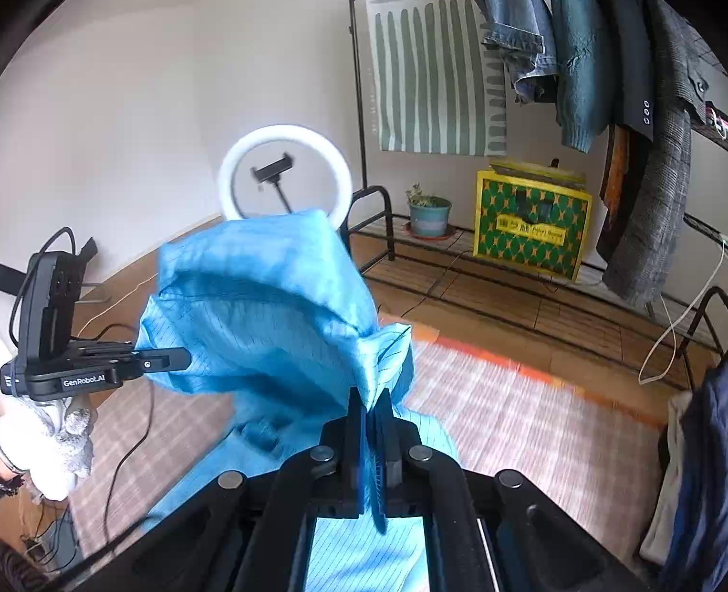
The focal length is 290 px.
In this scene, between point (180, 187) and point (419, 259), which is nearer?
point (419, 259)

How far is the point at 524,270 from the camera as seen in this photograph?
778 millimetres

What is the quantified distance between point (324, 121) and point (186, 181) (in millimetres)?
1519

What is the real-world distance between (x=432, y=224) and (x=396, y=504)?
96.4cm

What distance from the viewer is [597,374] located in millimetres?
689

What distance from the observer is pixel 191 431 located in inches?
13.40

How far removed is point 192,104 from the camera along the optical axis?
6.111 ft

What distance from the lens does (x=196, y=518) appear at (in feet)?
0.16

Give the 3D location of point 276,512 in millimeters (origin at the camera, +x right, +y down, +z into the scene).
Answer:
(-20, 49, 52)

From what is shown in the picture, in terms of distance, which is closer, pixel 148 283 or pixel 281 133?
pixel 281 133

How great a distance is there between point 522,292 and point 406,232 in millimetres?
521

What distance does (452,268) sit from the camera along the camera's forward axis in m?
1.19

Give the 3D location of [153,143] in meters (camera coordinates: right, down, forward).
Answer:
(-1.731, -1.305, 1.741)

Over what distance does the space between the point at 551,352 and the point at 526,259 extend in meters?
0.32

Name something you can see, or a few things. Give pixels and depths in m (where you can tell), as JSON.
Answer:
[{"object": "potted plant", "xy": [427, 215], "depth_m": 0.940}, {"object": "rail", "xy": [702, 226]}]

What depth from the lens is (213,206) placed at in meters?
2.43

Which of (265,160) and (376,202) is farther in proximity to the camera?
(265,160)

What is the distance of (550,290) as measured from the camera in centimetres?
103.6
